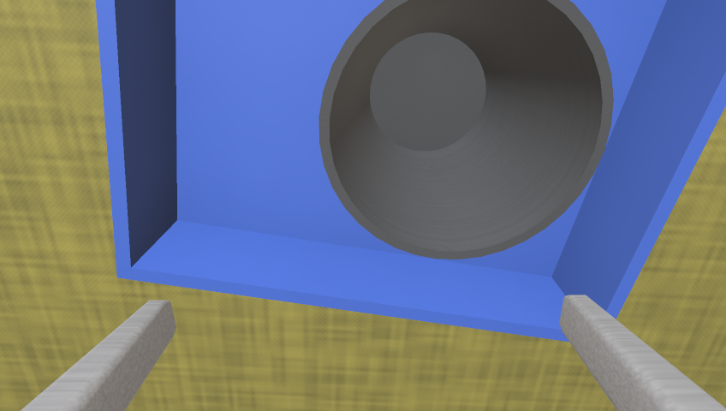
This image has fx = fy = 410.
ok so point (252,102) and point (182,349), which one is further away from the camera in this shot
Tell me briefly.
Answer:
Looks like point (182,349).
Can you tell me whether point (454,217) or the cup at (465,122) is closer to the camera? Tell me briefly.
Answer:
That would be point (454,217).
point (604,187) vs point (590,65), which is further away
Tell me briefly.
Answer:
The more distant is point (604,187).
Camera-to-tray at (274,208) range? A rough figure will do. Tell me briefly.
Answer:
Estimated at 8 in.
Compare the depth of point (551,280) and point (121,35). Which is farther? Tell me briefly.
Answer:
Point (551,280) is the farther one.
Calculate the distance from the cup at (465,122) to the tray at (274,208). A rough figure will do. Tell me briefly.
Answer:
Roughly 4 in in a straight line.
